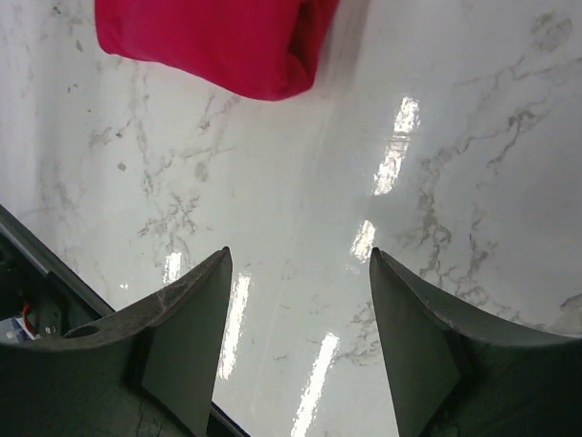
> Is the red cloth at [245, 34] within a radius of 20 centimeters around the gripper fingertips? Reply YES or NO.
YES
